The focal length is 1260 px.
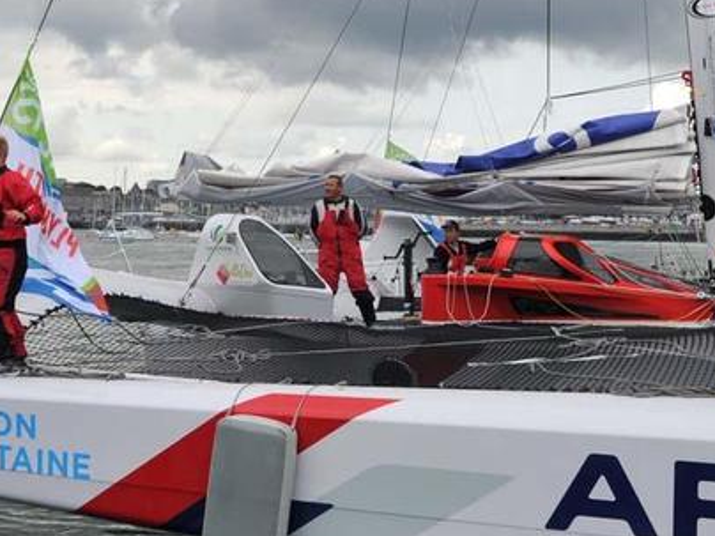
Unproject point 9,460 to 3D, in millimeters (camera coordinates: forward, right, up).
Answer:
(5724, -1571, -866)

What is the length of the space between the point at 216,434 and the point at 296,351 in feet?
6.29

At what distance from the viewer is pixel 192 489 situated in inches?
216

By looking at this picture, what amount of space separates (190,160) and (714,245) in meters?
4.53

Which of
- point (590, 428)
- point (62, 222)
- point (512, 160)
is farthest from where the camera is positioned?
point (512, 160)

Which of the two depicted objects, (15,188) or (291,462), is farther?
(15,188)

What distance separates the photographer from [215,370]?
6.56m

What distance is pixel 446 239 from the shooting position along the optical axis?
11673mm

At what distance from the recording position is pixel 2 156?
6621 mm

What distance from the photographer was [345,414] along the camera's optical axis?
527cm

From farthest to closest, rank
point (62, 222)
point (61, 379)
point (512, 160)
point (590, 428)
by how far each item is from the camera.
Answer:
point (512, 160) > point (62, 222) > point (61, 379) > point (590, 428)

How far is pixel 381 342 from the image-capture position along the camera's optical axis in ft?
24.5

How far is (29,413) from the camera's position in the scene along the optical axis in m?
5.71

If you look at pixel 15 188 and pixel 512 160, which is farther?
pixel 512 160

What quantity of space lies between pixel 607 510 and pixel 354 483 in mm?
1014

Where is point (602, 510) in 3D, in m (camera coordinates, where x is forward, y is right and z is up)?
(4.92, 0.93, -0.91)

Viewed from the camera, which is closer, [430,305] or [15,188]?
[15,188]

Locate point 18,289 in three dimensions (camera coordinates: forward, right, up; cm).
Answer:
(651, -176, -11)

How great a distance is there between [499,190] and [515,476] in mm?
4641

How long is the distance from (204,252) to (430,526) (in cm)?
545

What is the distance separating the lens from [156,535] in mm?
6946

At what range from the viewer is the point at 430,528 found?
5130 millimetres

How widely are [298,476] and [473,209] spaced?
4.69m
